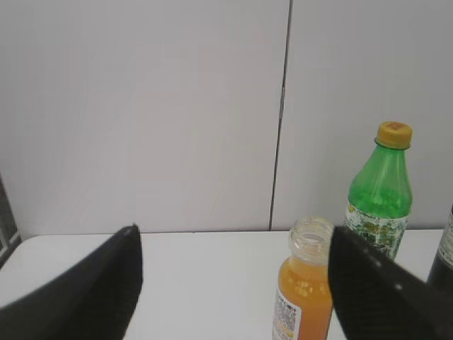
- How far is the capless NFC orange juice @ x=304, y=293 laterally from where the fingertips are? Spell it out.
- Right by six centimetres.
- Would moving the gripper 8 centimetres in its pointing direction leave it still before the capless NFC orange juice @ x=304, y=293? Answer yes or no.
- Yes.
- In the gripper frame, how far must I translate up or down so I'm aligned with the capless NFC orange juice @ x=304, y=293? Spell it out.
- Down by thirteen centimetres.
